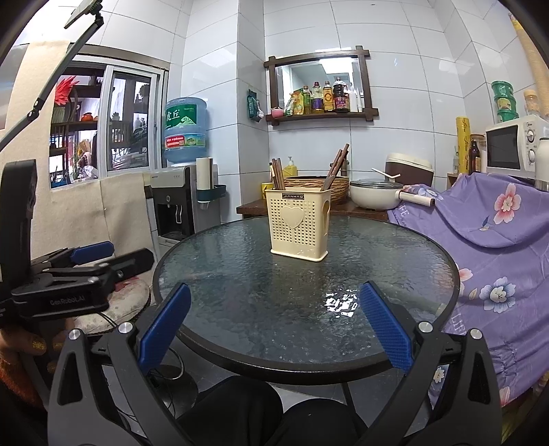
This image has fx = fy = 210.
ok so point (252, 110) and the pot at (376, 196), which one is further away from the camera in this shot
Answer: point (252, 110)
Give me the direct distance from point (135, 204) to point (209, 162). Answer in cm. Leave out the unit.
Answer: 52.6
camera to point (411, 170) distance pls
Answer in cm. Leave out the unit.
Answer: 93.7
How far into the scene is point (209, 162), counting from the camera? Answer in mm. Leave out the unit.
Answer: 1019
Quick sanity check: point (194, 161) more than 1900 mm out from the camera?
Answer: No.
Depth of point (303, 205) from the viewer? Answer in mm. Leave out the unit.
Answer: 442
